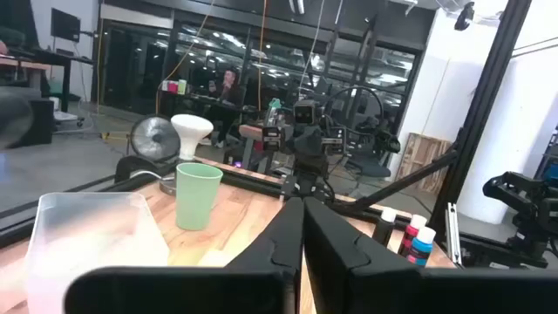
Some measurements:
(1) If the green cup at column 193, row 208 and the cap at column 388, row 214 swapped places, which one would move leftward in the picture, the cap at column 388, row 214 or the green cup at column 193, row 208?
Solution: The cap.
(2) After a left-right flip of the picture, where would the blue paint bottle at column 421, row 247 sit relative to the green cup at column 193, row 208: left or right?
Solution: Left.
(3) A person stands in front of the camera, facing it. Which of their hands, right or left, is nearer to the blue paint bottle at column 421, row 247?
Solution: Left.
